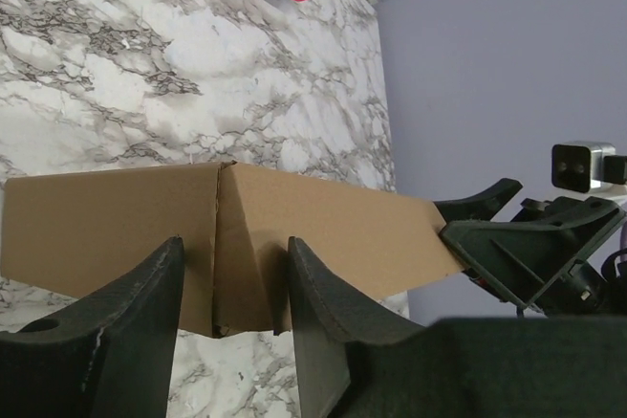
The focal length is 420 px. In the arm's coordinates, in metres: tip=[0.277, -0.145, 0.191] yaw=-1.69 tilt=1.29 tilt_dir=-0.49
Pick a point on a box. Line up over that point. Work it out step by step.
Box: pixel (88, 221)
Spot straight below the gripper: (234, 245)
Offset right in the picture ≈ -0.013 m
Offset up in the picture ≈ 0.016 m
Picture right, in the arm's axes = (cos(yaw), sin(yaw)) = (cos(-1.69), sin(-1.69)) = (-0.119, -0.993)
Picture up, in the arm's axes = (-sin(yaw), cos(yaw)) = (0.993, -0.119)
Move = offset right × picture right + offset up × picture up = -0.013 × (-0.119, -0.993) + 0.016 × (0.993, -0.119) = (0.017, 0.011) m
Goal = tip + move = (0.277, -0.145) + (0.017, 0.011) = (0.294, -0.134) m
Length of the move = √(0.017² + 0.011²) = 0.02025 m
Already lined up (within 0.02 m)? 0.02025 ≥ 0.02, so no
